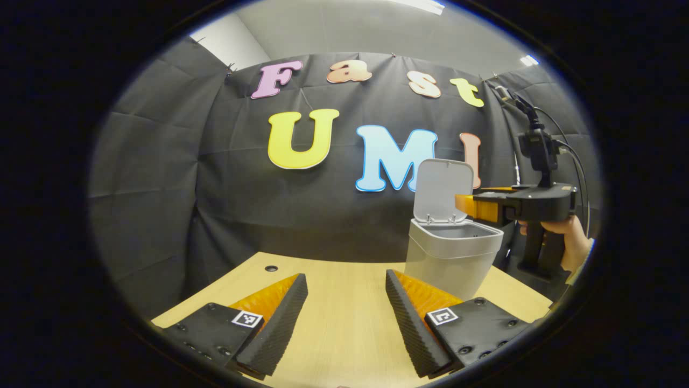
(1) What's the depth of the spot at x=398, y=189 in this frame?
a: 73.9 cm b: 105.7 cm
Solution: a
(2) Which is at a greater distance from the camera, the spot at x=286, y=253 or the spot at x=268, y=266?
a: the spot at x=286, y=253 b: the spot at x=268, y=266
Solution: a
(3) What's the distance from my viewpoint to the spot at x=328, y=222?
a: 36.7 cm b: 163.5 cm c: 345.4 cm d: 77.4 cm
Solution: d
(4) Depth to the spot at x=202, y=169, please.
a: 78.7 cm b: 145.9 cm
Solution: a
